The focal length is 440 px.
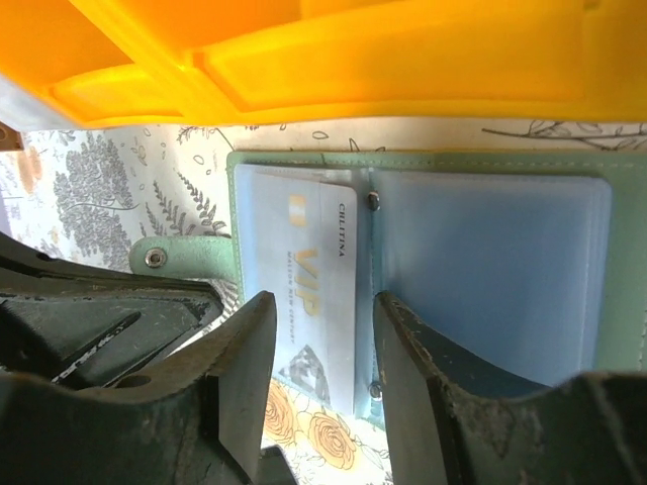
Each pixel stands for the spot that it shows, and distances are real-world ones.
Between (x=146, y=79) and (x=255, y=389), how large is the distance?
108mm

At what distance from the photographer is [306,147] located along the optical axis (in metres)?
0.16

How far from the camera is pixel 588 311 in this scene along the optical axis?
0.11 m

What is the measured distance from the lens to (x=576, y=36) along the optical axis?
65mm

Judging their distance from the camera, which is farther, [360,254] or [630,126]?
[360,254]

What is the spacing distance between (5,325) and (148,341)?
55 mm

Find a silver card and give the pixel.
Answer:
[313,273]

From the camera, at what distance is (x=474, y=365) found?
8.3 cm

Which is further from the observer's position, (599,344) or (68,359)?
(68,359)

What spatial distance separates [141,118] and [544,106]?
0.15 metres

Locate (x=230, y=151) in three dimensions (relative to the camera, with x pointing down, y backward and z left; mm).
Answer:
(-41, -196, 41)

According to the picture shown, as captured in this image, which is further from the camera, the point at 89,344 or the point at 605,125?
the point at 89,344

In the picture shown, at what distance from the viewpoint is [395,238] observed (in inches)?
5.60

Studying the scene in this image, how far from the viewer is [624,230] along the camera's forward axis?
101 mm

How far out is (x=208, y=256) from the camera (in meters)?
0.22

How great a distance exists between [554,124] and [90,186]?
0.31m

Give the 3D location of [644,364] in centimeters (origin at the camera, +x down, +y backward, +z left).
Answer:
(3.0, -10.4, -7.8)

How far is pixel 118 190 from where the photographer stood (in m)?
0.28
